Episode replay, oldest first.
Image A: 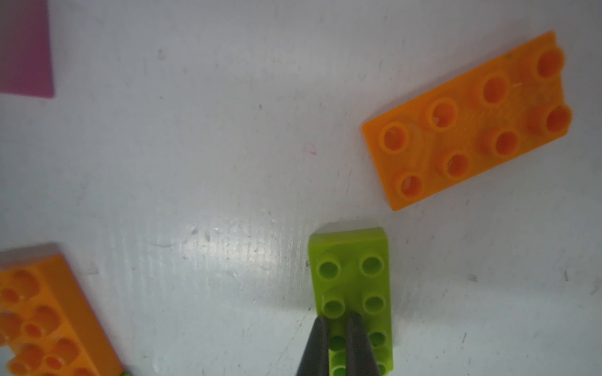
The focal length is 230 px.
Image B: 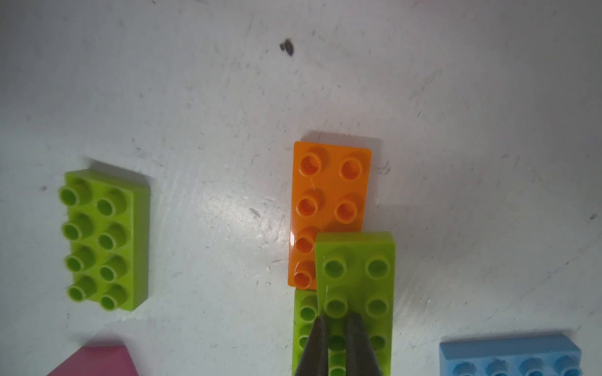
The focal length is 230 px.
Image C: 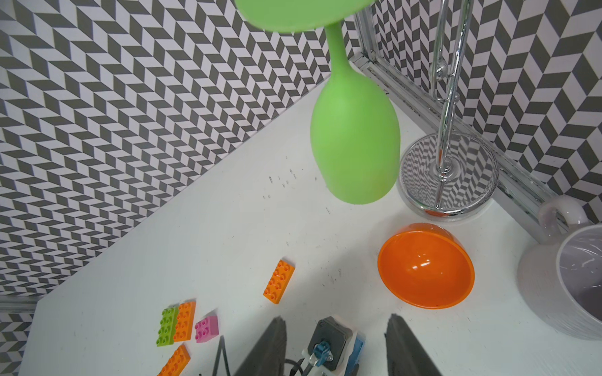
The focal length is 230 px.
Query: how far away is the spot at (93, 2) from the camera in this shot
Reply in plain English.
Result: Approximately 38.0 cm.
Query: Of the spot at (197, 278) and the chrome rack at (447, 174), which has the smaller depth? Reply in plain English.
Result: Looks like the chrome rack at (447, 174).
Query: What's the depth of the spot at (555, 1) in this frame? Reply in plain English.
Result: Maybe 19.9 cm.
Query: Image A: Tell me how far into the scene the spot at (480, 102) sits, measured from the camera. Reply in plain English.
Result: About 7.1 cm.
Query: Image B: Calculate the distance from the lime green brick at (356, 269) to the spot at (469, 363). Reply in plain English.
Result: Estimated: 8.4 cm.
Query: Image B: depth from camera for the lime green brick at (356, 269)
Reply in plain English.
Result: Somewhere near 9.1 cm.
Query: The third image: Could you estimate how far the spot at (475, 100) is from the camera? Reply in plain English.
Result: I'd estimate 33.6 cm.
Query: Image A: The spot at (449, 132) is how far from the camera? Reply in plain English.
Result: Depth: 7.5 cm.
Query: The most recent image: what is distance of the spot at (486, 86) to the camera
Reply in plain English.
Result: The depth is 30.7 cm.
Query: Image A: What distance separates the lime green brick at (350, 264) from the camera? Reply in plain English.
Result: It's about 9.0 cm away.
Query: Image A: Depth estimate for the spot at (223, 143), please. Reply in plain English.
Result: Maybe 8.7 cm.
